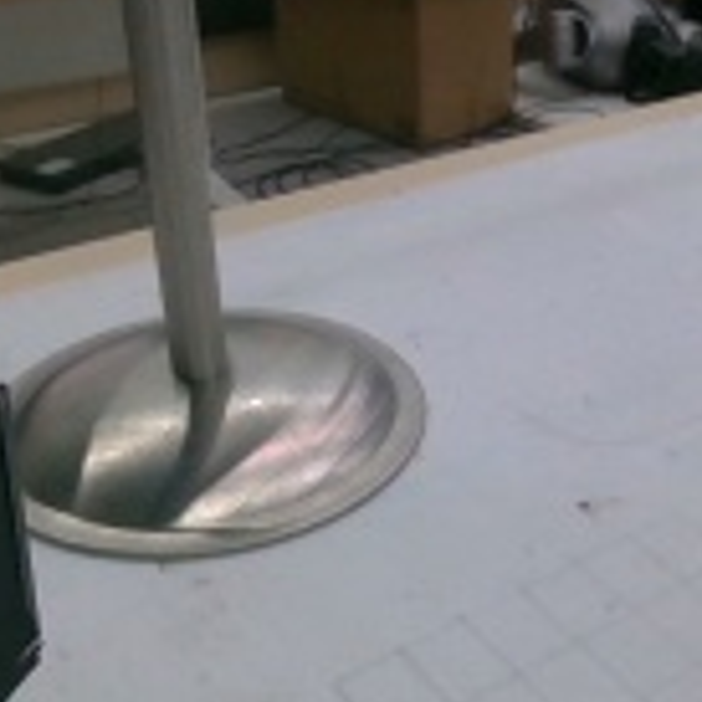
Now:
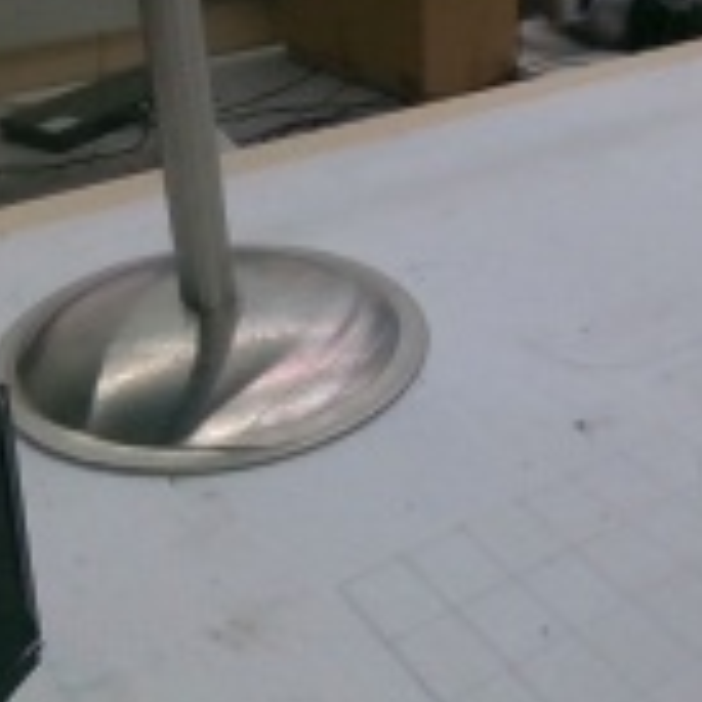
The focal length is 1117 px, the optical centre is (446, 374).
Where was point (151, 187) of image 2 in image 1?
[141, 248]
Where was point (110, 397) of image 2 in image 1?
[97, 475]
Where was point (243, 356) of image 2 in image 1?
[235, 430]
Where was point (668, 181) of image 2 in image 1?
[670, 243]
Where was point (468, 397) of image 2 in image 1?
[468, 474]
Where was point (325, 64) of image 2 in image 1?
[322, 107]
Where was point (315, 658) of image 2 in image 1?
out of view
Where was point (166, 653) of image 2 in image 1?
out of view
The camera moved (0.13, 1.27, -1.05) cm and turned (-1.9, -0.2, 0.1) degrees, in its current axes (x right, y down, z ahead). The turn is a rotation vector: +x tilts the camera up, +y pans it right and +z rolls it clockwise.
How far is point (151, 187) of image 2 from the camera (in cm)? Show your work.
Match in image 1: (141, 248)
Lens distortion: small
With the camera's turn undone = (141, 248) rotated by (1.9, 0.2, -0.1) degrees = (144, 211)
Parallax in y = 211 − 187 = 24 px
Pixels from centre = 211 − 374 = -163 px
Depth = (focal length × move down − pixels from centre × move ahead) / parallax = (1117 × 1.27 − (-163) × (-1.05)) / 24 = (1418.59 − 171.15) / 24 = 1247.44 / 24 = 52.0 cm
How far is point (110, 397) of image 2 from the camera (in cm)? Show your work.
Match in image 1: (97, 475)
Lens distortion: small
With the camera's turn undone = (97, 475) rotated by (1.9, 0.2, -0.1) degrees = (102, 438)
Parallax in y = 438 − 397 = 41 px
Pixels from centre = 438 − 374 = 64 px
Depth = (focal length × move down − pixels from centre × move ahead) / parallax = (1117 × 1.27 − 64 × (-1.05)) / 41 = (1418.59 − (-67.2)) / 41 = 1485.79 / 41 = 36.2 cm
